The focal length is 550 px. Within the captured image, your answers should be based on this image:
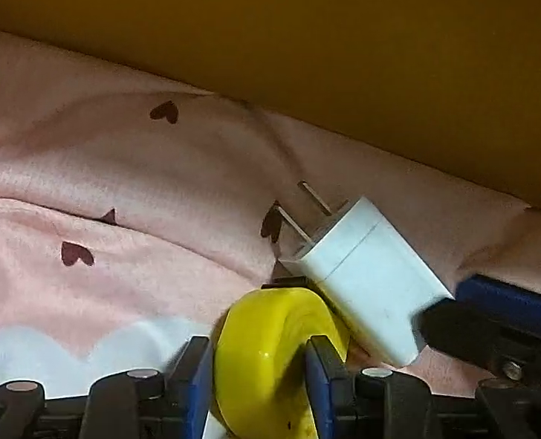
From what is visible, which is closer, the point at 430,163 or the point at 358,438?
the point at 358,438

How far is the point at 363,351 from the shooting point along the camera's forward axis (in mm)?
194

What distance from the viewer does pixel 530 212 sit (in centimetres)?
24.1

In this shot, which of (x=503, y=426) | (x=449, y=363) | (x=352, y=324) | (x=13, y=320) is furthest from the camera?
(x=449, y=363)

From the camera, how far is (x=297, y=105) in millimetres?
197

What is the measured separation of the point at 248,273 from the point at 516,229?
12.8cm

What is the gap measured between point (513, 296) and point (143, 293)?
0.128 metres

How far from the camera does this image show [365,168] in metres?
0.216

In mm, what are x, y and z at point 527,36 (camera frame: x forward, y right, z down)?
(127, 66, -47)

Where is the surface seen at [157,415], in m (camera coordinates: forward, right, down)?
(0.101, -0.022, 0.038)

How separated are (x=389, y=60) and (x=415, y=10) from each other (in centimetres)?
2.6

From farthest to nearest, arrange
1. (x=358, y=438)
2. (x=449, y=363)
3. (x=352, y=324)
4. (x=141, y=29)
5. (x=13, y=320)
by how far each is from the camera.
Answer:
(x=449, y=363)
(x=352, y=324)
(x=141, y=29)
(x=13, y=320)
(x=358, y=438)

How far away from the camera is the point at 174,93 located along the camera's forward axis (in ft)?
0.630

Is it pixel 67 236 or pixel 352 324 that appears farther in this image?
pixel 352 324

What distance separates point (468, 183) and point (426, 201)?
0.080ft

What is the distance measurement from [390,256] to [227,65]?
84 millimetres

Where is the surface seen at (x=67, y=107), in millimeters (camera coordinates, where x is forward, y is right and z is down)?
(176, -68, -38)

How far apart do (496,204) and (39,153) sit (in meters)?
0.186

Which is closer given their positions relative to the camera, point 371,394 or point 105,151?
point 371,394

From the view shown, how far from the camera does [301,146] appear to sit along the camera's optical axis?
0.210 m

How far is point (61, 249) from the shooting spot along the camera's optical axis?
0.161 meters

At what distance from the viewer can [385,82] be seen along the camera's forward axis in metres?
0.168

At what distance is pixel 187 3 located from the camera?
0.475 feet
